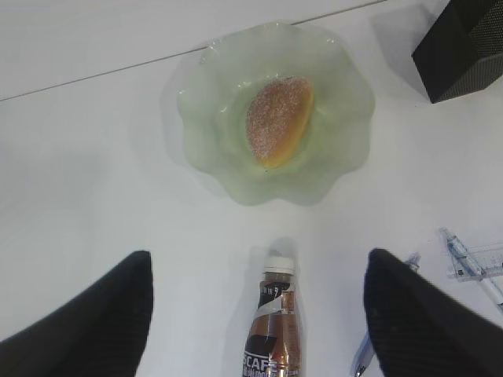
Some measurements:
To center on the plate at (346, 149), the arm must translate right.
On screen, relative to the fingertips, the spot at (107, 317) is lower.
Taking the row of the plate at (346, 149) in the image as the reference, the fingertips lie below it.
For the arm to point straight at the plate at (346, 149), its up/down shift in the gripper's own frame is 6 cm down.
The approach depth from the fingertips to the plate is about 32 cm.
